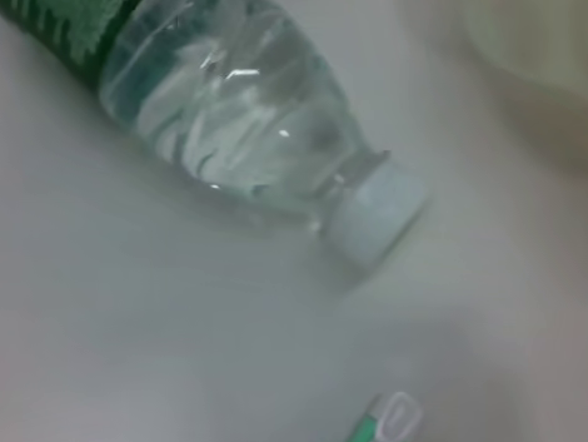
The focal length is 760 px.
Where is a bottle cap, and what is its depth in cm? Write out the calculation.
Position in the image: (375, 213)
Edges: (342, 254), (407, 172)
Size in the image = √((407 - 342)² + (254 - 172)²) = 105 px
True size ≈ 3.0 cm
Depth = focal length × true size / size in the image = 760 × 3.0 / 105 = 21.7 cm
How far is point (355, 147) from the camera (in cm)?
21.8
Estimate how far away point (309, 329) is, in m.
0.24
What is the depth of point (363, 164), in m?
0.21
